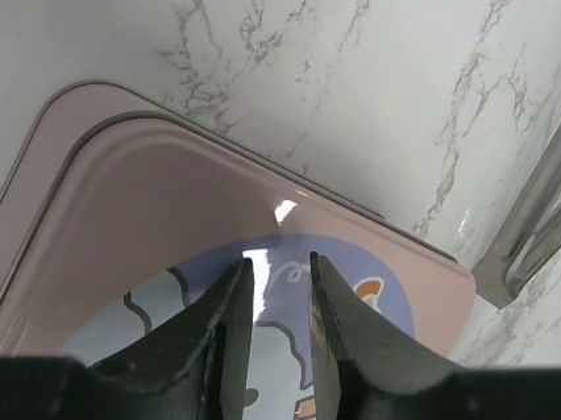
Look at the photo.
Q1. Is the spot at (497, 300) nearer than 6 inches to the camera or not?
A1. No.

Q2. I'd like to know the distance between the spot at (419, 184) and the spot at (198, 379).
A2. 8.5 inches.

Q3. Range to the spot at (198, 379)?
A3. 2.9 inches.

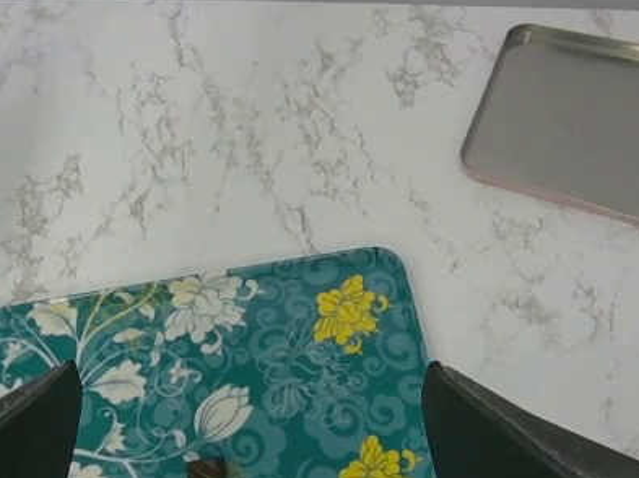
Q4. Is the spot at (317, 99) nearer than 50 inches to the camera or not?
A4. Yes.

Q5. I'd like to know the distance between the spot at (317, 99) and the spot at (116, 431).
A5. 13.8 inches.

Q6. Range to the spot at (350, 436)?
A6. 17.3 inches.

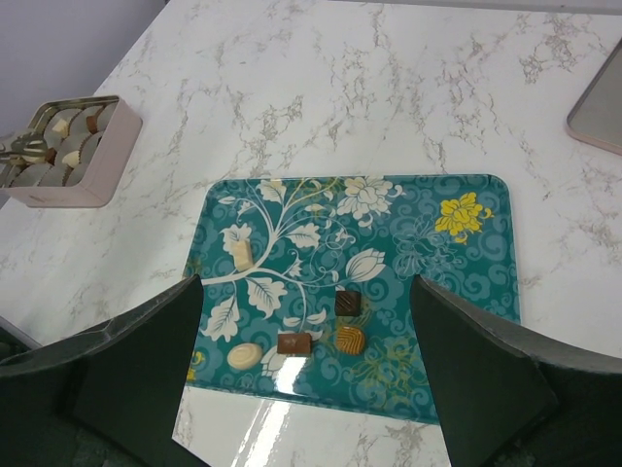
Q7. Is the spot at (139, 377) nearer than 1.6 inches to the camera or not?
A7. No.

Q8. I'd like to know the distance between the spot at (354, 203) and the spot at (47, 357).
A8. 16.3 inches.

Q9. Range to the spot at (230, 21)?
A9. 28.4 inches.

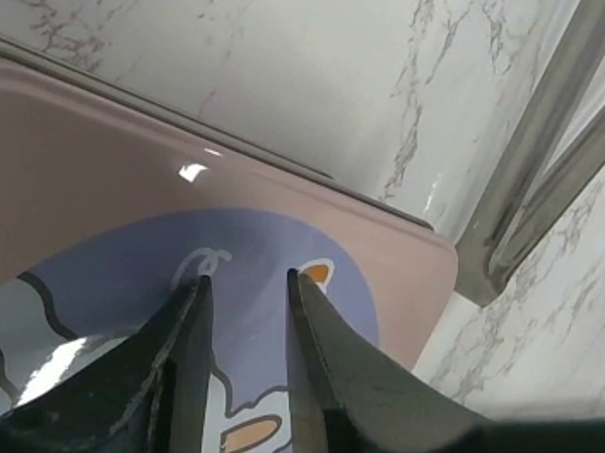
Q10. Is the spot at (38, 115) nearer than 2 inches to the camera or not?
A10. No.

Q11. I'd like to know the distance between the spot at (431, 129) and the spot at (38, 115).
A11. 8.0 inches.

Q12. Range to the spot at (453, 233)?
A12. 13.0 inches.

